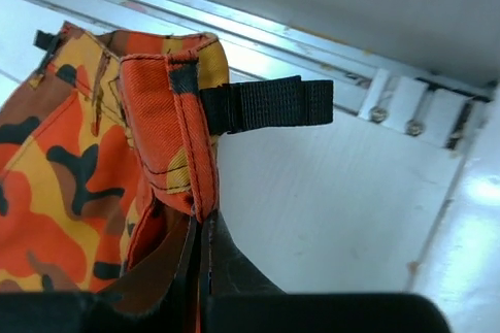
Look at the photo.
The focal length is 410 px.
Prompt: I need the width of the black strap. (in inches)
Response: Around 0.6 inches

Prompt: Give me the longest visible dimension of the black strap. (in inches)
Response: Around 1.7 inches

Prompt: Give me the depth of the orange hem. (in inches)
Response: Around 5.1 inches

